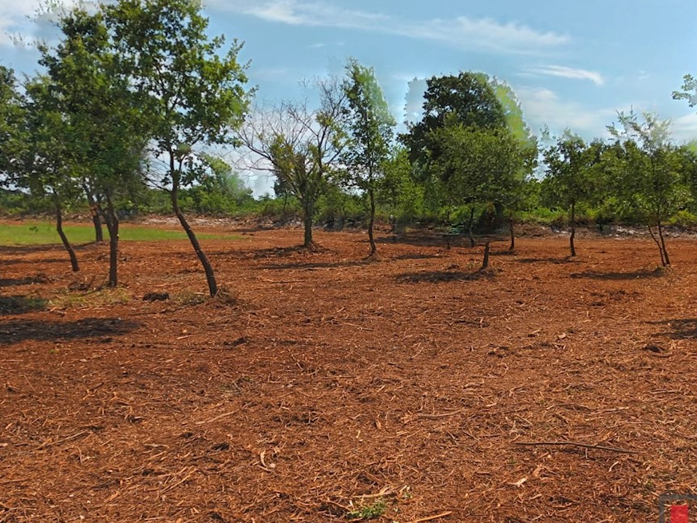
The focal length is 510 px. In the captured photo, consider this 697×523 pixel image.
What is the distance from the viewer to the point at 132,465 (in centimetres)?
485

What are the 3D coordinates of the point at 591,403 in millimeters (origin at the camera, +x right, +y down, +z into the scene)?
(2756, 1617, 5776)

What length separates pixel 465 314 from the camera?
36.5 feet

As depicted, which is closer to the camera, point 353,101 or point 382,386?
point 382,386

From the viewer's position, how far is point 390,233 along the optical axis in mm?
45263

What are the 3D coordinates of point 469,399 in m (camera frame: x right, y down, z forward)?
(1.47, 1.67, 6.13)

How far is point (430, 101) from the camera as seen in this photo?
146 feet

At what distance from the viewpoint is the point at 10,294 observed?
15335 mm

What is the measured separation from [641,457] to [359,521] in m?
2.57

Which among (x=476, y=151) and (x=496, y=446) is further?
(x=476, y=151)

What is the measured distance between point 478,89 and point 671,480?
1698 inches

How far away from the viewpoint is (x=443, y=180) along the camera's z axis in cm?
2276

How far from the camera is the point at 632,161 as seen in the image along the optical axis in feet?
58.2

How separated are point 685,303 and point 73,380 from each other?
41.1 feet

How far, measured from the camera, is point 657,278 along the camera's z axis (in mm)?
15947

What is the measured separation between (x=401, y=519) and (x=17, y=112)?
14224 mm

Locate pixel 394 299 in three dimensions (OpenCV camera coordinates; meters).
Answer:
(1.19, 1.01, 13.29)

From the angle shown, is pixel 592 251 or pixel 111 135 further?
pixel 592 251

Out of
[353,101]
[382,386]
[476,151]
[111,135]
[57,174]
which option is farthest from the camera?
[353,101]

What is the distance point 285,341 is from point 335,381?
2.46 metres

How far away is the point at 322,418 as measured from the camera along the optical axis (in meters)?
5.78

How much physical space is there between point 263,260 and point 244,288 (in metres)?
9.63

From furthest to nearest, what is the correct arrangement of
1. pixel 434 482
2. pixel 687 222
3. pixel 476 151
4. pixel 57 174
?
pixel 687 222, pixel 476 151, pixel 57 174, pixel 434 482
